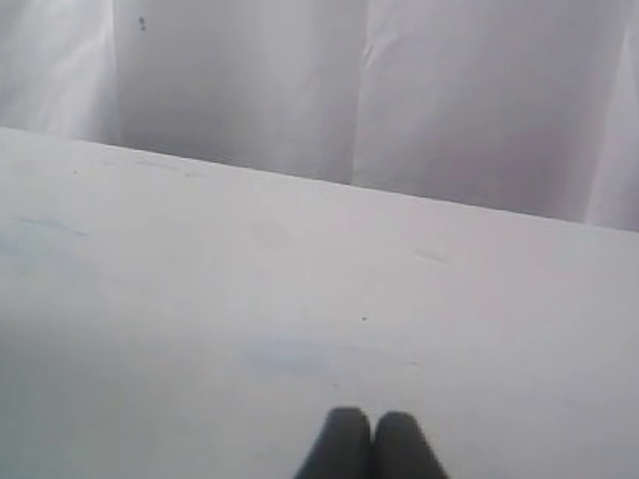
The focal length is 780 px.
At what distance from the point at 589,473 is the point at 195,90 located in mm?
557

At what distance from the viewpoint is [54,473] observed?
0.376 meters

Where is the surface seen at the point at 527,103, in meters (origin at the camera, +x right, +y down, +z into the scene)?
(0.205, -0.134, 0.762)

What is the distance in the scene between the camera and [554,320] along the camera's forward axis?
21.51 inches

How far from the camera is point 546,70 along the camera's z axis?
745mm

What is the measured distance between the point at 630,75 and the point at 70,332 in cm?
55.4

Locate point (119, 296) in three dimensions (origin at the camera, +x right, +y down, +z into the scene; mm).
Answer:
(-130, 37, 519)

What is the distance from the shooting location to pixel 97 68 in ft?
2.689

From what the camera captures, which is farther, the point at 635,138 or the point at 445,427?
the point at 635,138

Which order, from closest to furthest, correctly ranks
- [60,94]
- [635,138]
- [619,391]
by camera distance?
[619,391]
[635,138]
[60,94]

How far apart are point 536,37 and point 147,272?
1.410 ft

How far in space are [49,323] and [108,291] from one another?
0.160ft

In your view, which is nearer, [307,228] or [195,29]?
[307,228]

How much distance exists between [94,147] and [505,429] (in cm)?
48.7

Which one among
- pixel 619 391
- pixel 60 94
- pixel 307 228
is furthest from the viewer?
pixel 60 94

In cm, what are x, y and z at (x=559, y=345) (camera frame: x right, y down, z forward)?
(16.2, 7.2, 51.7)

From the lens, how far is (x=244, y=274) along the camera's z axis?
1.838ft

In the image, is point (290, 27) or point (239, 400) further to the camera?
point (290, 27)

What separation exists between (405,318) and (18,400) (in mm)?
243

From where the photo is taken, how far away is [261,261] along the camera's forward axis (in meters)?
0.580

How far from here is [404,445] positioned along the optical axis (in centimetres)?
10.2

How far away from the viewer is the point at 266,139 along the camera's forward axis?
2.691ft

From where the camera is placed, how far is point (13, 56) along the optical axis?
2.769 feet
